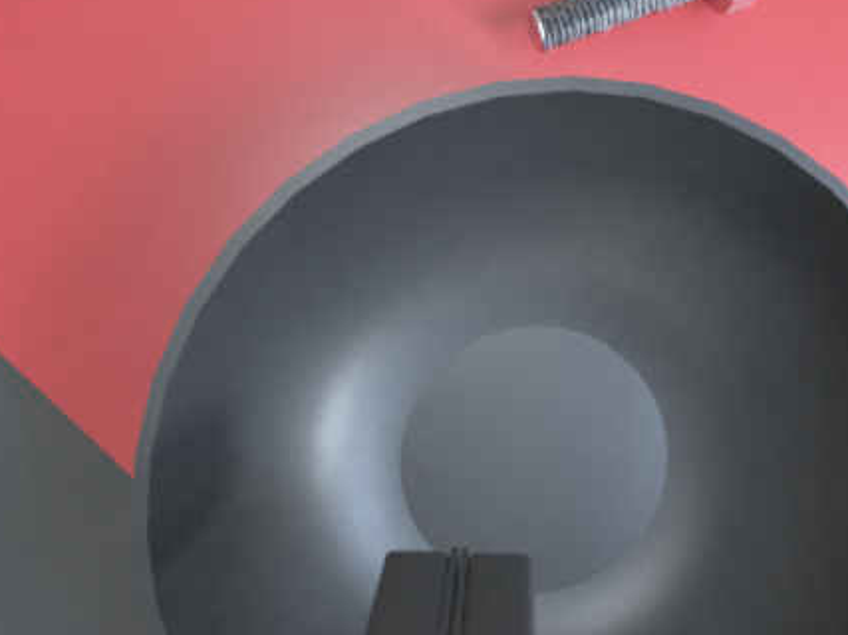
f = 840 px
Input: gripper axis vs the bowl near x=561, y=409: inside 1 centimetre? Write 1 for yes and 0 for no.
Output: 0
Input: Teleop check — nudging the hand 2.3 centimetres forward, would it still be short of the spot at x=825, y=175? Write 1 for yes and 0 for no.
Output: 1
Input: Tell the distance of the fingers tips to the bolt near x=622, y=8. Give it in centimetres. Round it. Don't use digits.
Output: Fifteen centimetres
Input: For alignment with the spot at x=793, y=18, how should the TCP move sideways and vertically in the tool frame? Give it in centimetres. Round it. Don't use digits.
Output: Nine centimetres right; eleven centimetres up
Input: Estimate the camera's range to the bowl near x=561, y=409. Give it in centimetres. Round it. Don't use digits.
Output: Twenty-three centimetres
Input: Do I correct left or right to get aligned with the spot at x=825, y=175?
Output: Right
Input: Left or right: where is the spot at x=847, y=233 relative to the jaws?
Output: Right
